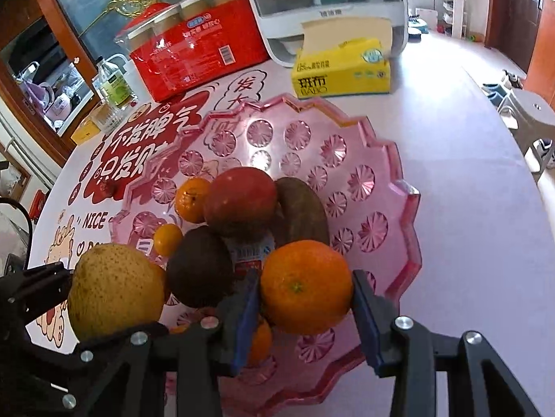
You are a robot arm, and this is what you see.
**To reach the pink faceted plastic fruit bowl seen at x=403, y=224, which way would the round orange seen at x=306, y=286 need to slide across the image, right or left?**
Right.

**Determine whether the red apple is down or up from the round orange seen at x=306, y=286 in the image.**
Up.

**With the gripper camera view in mind, would the round orange seen at x=306, y=286 be wider than 0.02 metres?**
Yes.

**Which way must the red apple move to reach the pink faceted plastic fruit bowl seen at x=403, y=224, left or right?**
Right.

**depth check: moving the red apple to the round orange seen at x=306, y=286, does it go closer to the camera or farther from it?**
Closer.

